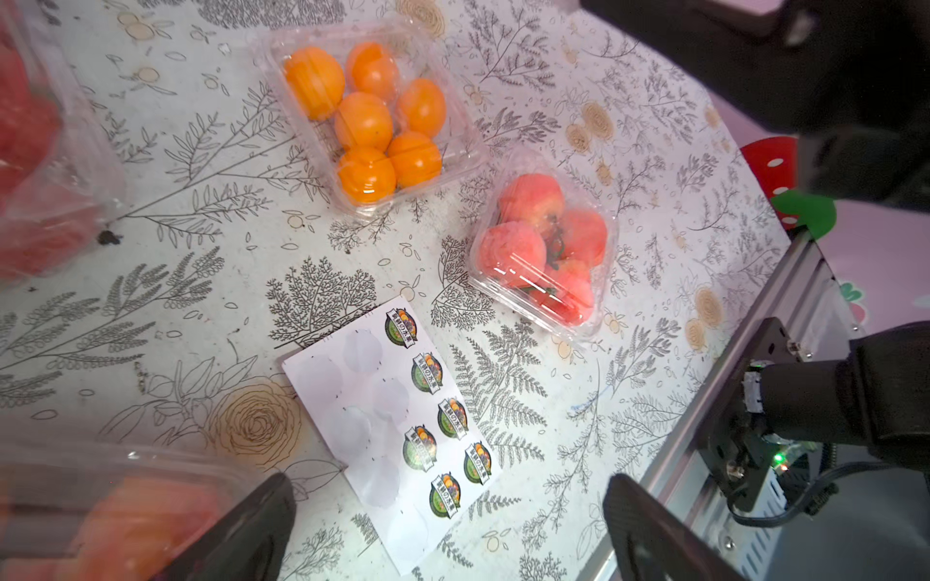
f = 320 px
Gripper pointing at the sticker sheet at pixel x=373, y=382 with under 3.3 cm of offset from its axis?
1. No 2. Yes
1

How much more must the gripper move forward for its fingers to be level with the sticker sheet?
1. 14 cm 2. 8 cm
2

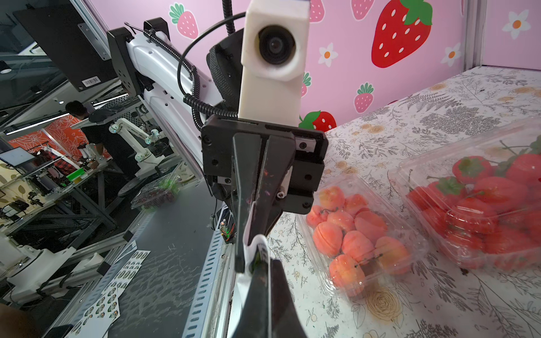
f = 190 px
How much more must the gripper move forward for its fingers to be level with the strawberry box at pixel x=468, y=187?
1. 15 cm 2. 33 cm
1

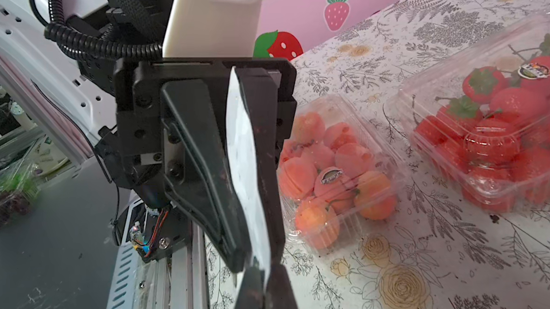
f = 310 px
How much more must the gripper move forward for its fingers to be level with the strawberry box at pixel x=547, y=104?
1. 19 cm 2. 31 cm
1

